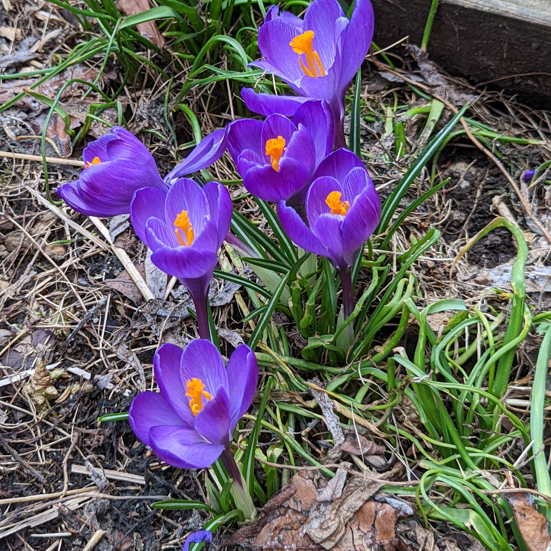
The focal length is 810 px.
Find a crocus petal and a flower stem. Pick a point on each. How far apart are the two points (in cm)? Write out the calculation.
Crocus petal: pixel (108, 187), depth ~ 35.8 cm
Flower stem: pixel (238, 487), depth ~ 35.7 cm
Gap in the image plane ~ 14.3 cm
Depth gap = 35.8 - 35.7 = 0.1 cm
Total distance = sqrt(gap in the image plane**2 + depth gap**2) = sqrt(14.3**2 + 0.1**2) = 14.3 cm
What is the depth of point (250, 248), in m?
0.407
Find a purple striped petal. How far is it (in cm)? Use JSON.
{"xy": [241, 381], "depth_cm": 32.4}
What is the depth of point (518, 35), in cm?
51.1
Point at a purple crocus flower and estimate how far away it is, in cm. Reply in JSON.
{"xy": [195, 405], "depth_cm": 32.5}
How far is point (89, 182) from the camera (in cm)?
35.2
